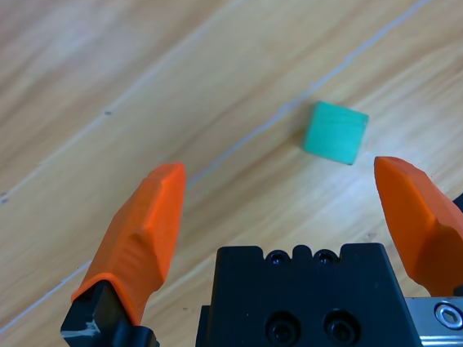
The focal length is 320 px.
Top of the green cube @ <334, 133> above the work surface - 1.6 in
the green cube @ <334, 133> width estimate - 1.6 in
